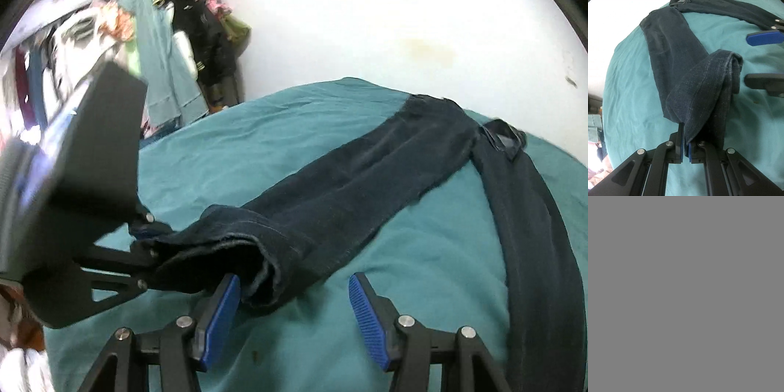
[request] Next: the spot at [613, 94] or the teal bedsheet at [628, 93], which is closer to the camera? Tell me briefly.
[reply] The teal bedsheet at [628, 93] is nearer.
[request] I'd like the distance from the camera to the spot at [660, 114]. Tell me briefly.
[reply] Close to 19 cm.
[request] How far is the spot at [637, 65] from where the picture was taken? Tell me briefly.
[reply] Its depth is about 30 cm.
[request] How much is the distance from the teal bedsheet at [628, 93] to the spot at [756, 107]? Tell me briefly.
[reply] Roughly 36 cm in a straight line.
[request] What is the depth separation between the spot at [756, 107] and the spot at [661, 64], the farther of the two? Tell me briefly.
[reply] Around 10 cm, I think.
